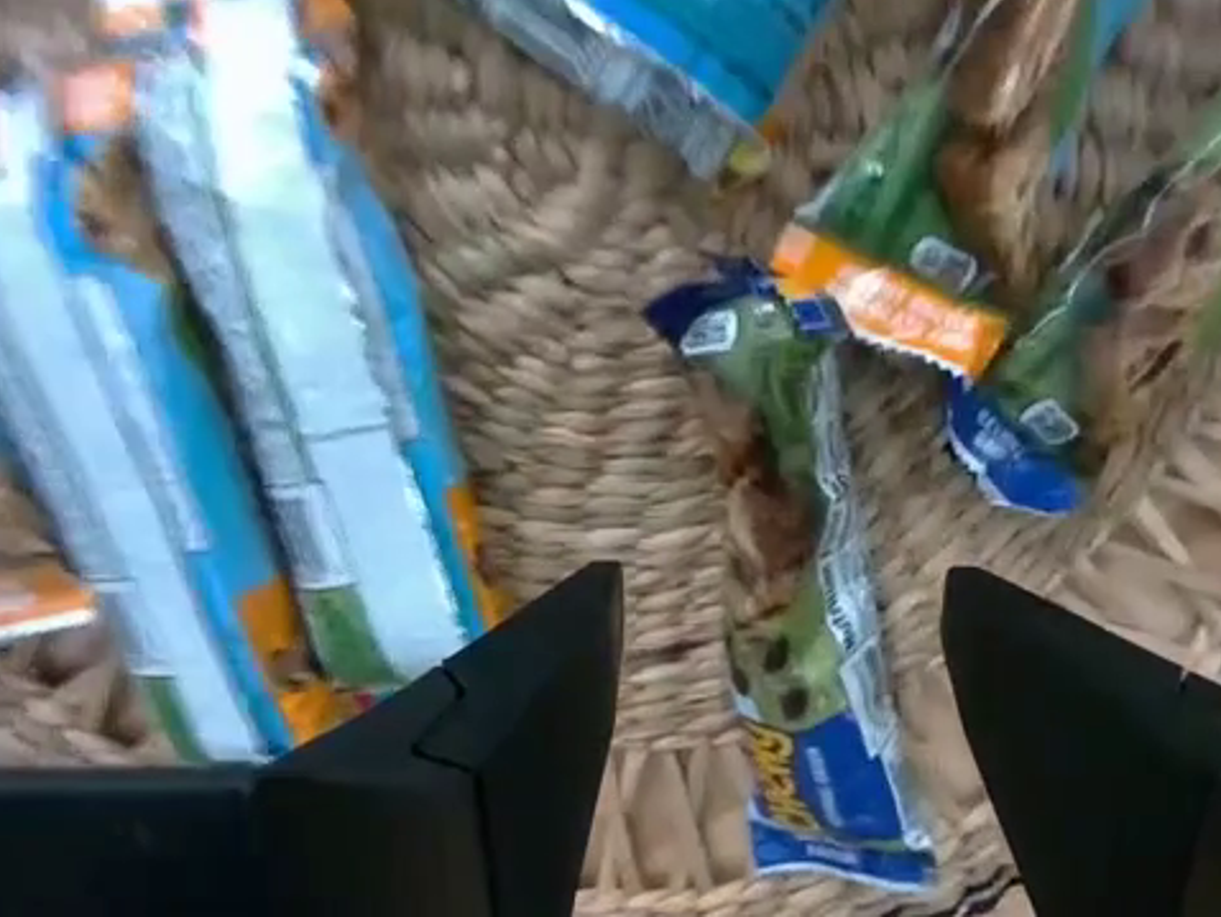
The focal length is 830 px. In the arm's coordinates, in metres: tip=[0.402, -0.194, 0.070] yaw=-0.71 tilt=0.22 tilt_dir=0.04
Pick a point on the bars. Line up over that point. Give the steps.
Bars: pixel (795, 586)
Where the gripper would land: (744, 525)
Gap right in the picture ≈ 0.010 m
Gap up in the picture ≈ -0.011 m
Picture right, in the arm's axes = (cos(yaw), sin(yaw)) = (cos(-0.71), sin(-0.71)) = (0.758, -0.652)
Picture up, in the arm's axes = (-sin(yaw), cos(yaw)) = (0.652, 0.758)
Move = gap right × picture right + gap up × picture up = 0.010 × (0.758, -0.652) + (-0.011) × (0.652, 0.758) = (0.000, -0.015) m
Goal = tip + move = (0.402, -0.194) + (0.000, -0.015) = (0.402, -0.209) m
Length of the move = √(0.000² + (-0.015)²) = 0.015 m
Lined up before the move (within 0.02 m)? 0.015 < 0.02, so yes
